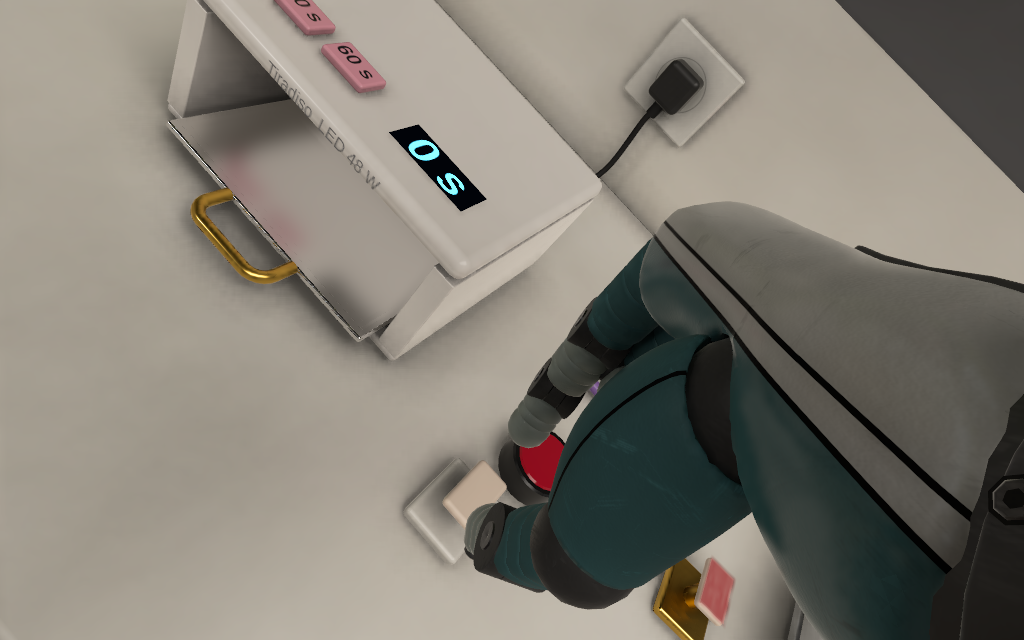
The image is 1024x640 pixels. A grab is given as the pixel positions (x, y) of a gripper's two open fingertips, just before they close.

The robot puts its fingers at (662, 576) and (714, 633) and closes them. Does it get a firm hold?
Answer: Yes

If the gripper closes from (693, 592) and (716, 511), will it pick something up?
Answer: No

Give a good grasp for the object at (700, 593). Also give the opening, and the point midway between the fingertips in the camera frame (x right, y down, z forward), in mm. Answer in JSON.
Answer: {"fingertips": [[662, 574], [717, 628]], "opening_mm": 51, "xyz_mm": [118, 186, 397]}

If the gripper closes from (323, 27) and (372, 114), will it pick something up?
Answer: No

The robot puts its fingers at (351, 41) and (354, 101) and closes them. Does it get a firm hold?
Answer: Yes

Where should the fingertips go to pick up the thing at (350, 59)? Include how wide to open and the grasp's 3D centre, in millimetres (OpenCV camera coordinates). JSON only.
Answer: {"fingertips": [[323, 74], [378, 66]], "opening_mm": 43, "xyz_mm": [-91, -142, 341]}

